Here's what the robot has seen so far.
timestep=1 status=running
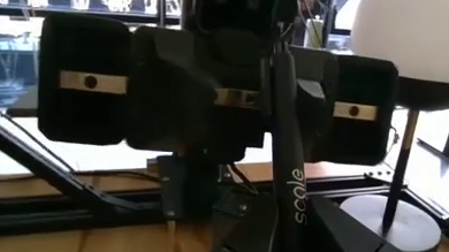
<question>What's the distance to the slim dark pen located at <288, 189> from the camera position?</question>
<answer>About 0.098 m</answer>
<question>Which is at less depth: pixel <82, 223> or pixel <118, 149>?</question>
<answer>Pixel <82, 223></answer>
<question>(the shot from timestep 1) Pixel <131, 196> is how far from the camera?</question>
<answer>About 0.592 m</answer>
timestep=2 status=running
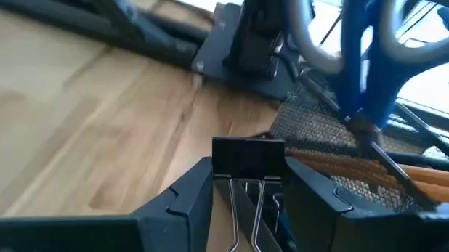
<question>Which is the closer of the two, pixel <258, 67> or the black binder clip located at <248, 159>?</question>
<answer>The black binder clip located at <248, 159></answer>
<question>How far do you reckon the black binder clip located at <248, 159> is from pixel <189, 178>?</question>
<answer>About 0.029 m</answer>
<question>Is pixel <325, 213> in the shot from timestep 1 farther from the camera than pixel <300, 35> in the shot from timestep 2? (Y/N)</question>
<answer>N</answer>
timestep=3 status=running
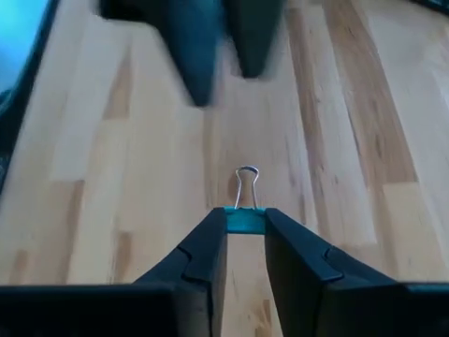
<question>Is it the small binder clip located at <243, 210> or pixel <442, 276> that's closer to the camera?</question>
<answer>The small binder clip located at <243, 210></answer>
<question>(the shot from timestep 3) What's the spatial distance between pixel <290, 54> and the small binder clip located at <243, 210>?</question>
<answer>About 0.277 m</answer>
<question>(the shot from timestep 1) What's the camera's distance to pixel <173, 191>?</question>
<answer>About 0.596 m</answer>
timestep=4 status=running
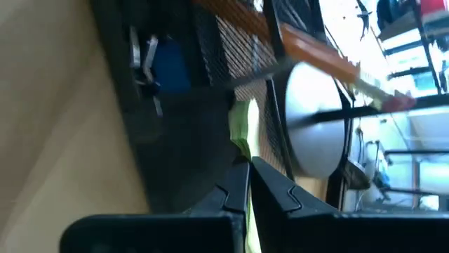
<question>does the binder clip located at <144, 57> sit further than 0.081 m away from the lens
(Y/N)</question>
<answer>Y</answer>
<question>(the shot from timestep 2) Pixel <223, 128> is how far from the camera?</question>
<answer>About 0.248 m</answer>
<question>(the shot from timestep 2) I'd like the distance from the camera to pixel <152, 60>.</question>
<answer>About 0.293 m</answer>
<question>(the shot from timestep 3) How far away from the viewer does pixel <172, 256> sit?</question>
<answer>About 0.069 m</answer>
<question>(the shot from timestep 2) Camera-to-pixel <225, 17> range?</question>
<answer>About 0.352 m</answer>
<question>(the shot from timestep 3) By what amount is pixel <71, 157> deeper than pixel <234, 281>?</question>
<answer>About 0.077 m</answer>
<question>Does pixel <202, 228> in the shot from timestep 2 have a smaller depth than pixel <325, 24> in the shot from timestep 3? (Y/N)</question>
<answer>Y</answer>
